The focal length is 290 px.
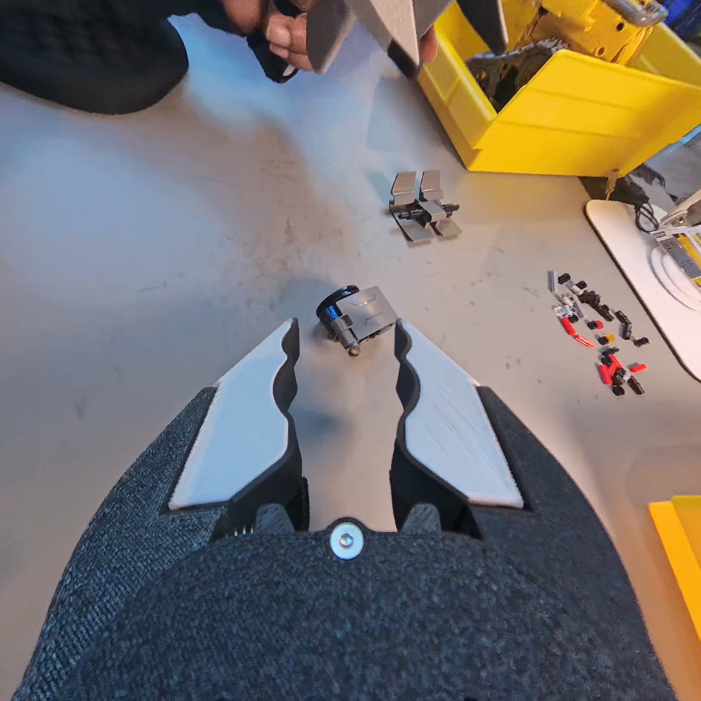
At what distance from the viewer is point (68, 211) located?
0.17 m

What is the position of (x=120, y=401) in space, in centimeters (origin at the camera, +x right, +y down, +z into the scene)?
(-11.2, 2.5, 14.3)

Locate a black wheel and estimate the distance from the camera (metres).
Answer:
(324, 305), 0.169 metres

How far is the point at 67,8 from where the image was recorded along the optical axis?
0.676 ft

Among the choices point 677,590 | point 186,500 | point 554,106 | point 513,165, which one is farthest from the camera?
point 513,165

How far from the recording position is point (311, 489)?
15.1cm

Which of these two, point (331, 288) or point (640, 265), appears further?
point (640, 265)

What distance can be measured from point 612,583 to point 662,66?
57.0 cm

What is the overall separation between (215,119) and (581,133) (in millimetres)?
341

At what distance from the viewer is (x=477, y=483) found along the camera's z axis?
6.5 cm

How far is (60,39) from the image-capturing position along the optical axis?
19.3 cm

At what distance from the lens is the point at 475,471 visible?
68 millimetres

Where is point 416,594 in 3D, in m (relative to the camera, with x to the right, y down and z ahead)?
(0.010, 0.038, 0.045)

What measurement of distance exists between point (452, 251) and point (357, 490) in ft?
0.66

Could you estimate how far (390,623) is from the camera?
42 millimetres

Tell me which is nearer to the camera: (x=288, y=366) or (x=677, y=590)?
(x=288, y=366)

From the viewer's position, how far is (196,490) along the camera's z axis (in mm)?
63

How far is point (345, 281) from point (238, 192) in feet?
0.33

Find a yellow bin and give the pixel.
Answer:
(569, 125)
